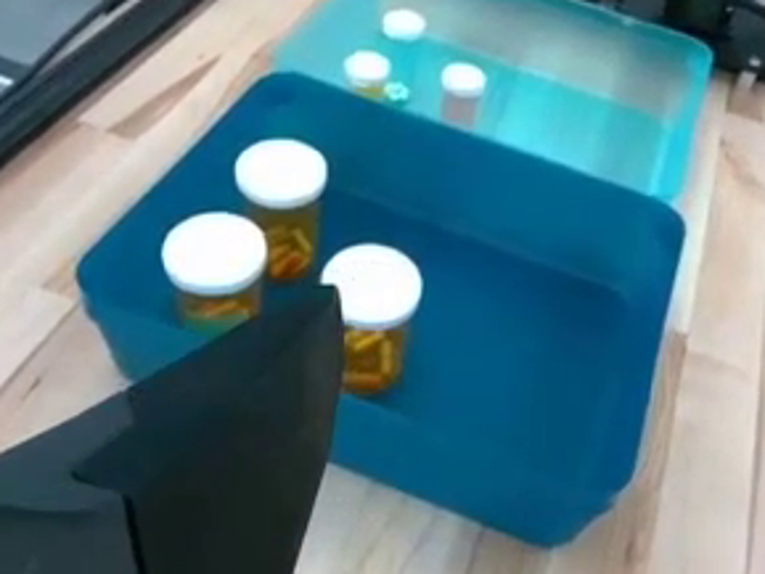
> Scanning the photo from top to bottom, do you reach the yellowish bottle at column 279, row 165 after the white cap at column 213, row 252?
no
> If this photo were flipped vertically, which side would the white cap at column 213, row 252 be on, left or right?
left
